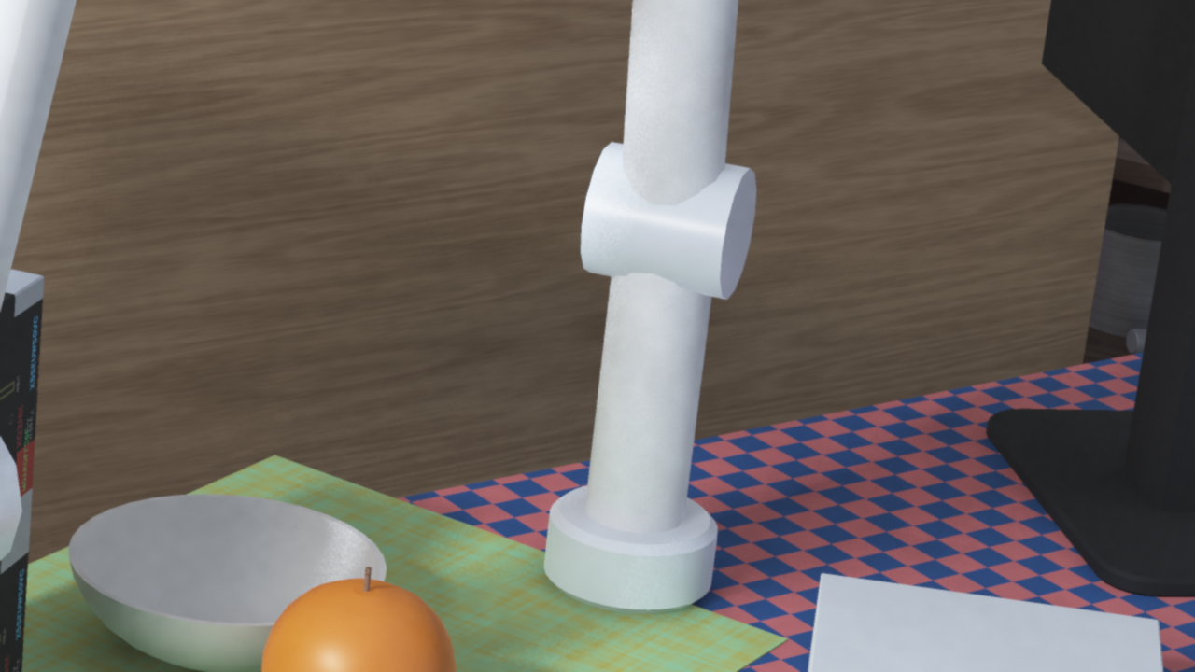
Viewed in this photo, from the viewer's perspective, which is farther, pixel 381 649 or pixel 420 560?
pixel 420 560

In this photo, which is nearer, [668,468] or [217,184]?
[668,468]

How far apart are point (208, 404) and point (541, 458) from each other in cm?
26.2

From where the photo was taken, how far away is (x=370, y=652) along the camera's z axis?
150.2cm

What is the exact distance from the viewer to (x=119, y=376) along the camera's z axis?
2.102 meters

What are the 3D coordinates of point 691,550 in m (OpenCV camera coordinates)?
(0.043, 0.099, 1.708)

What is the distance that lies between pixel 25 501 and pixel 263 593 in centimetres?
17.0

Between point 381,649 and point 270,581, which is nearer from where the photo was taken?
point 381,649

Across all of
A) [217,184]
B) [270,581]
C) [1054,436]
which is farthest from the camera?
[217,184]

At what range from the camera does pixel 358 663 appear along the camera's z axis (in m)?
1.500

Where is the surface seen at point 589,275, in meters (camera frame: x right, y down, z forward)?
(-0.005, -0.037, 2.296)

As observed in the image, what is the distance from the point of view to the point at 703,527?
1725 millimetres

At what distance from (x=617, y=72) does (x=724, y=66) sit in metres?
0.628

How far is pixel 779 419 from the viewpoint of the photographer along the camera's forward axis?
244.3cm

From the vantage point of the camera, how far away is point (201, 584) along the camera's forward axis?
1.673 meters

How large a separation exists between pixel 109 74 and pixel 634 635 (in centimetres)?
52.2

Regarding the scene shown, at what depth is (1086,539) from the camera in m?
1.827

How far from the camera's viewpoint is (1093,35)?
2.050m

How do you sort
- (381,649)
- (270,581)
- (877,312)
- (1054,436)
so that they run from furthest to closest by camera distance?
1. (877,312)
2. (1054,436)
3. (270,581)
4. (381,649)

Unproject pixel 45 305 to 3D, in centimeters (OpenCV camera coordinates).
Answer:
(-30.6, -1.7, 205.4)

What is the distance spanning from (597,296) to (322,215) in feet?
0.745

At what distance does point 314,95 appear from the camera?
211.8 centimetres

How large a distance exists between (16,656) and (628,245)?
328 millimetres
